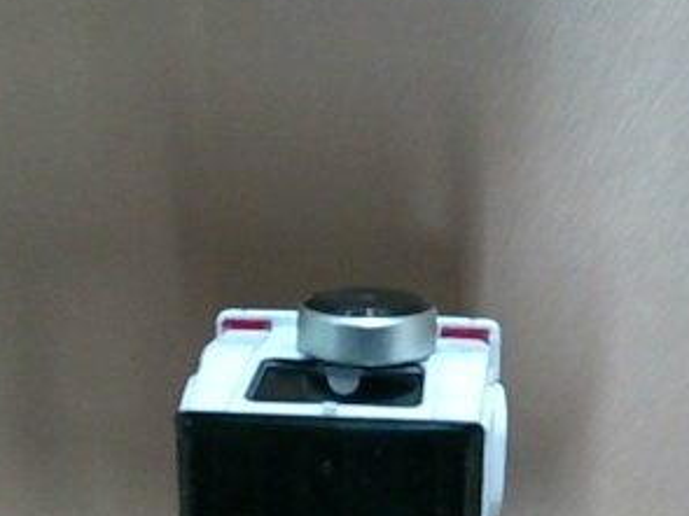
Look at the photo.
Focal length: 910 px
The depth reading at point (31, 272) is 0.184 meters.
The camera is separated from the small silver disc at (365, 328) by 0.126 meters.
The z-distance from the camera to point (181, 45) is 0.171 meters.
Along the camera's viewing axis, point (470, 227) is 0.172 meters out.
